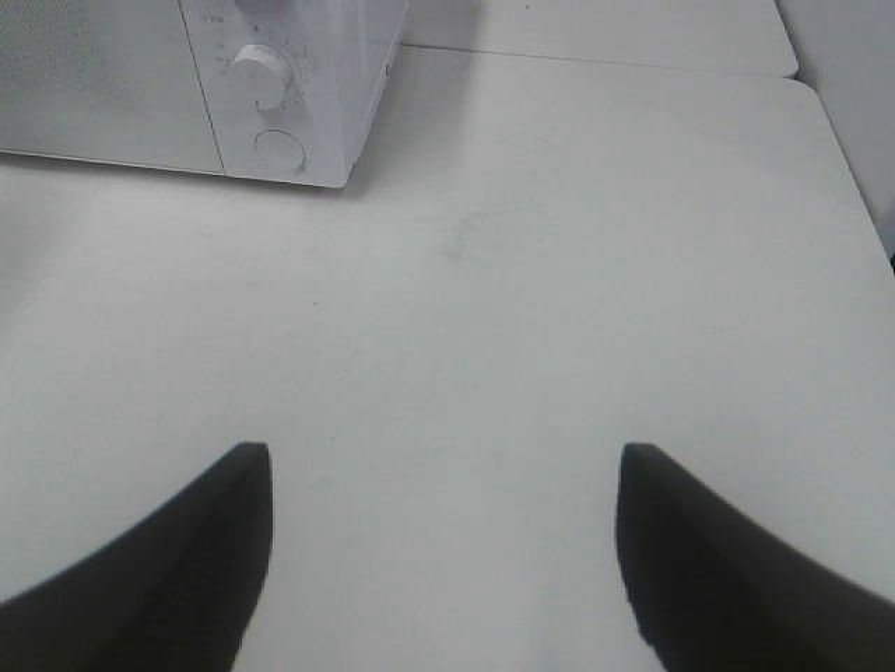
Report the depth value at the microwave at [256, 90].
approx. 44.8 centimetres
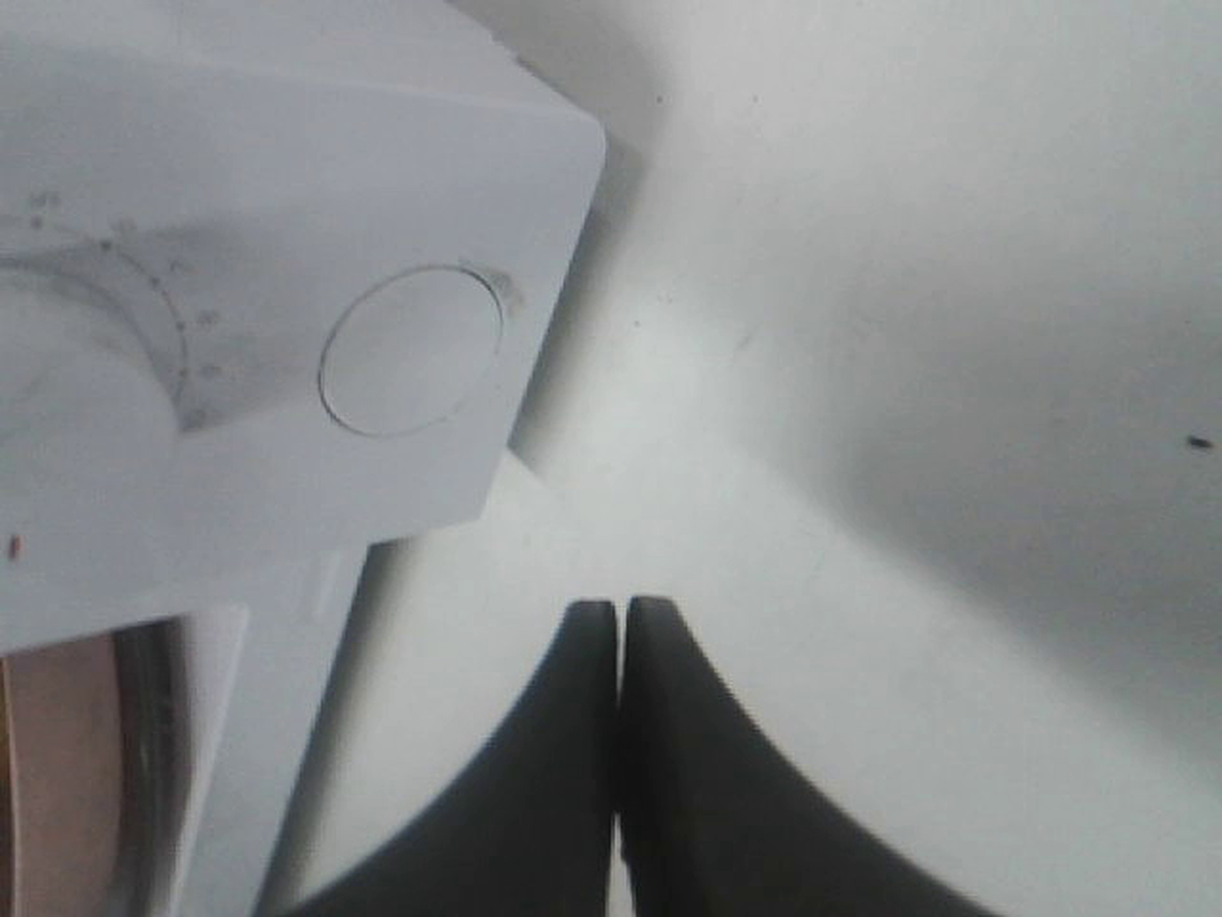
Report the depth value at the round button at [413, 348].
approx. 16.5 centimetres
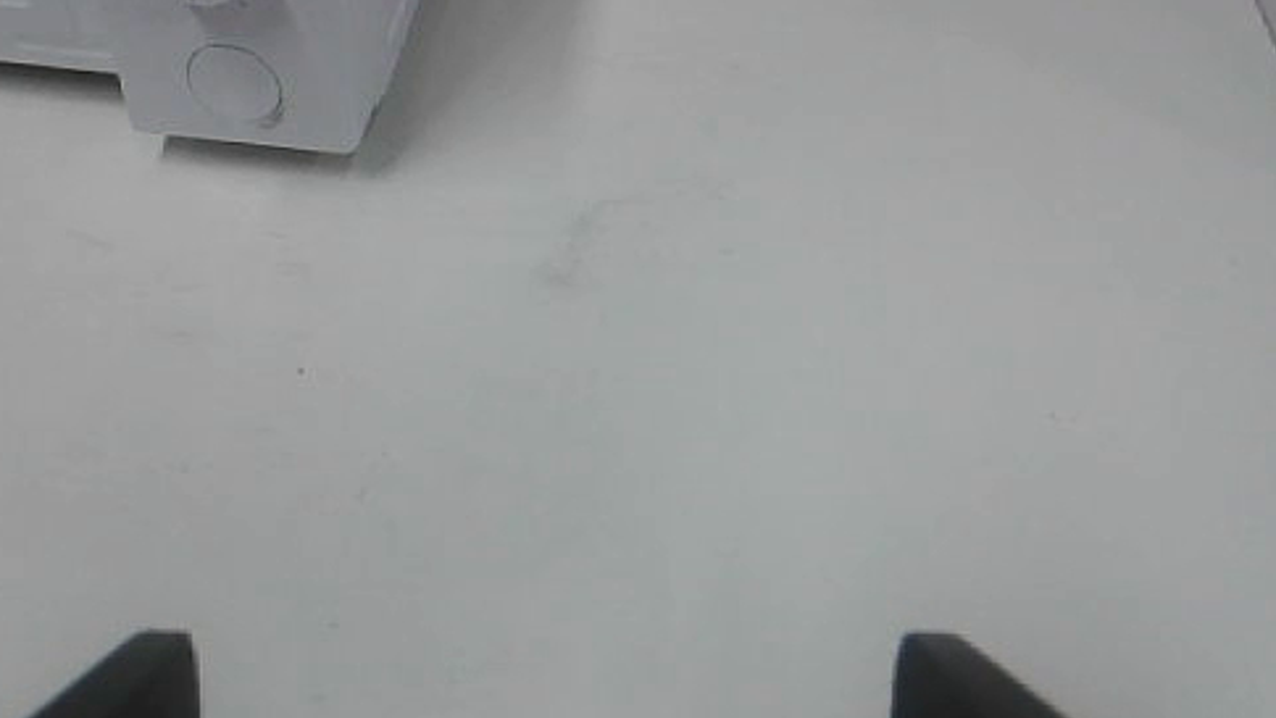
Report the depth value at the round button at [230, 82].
approx. 50.3 centimetres
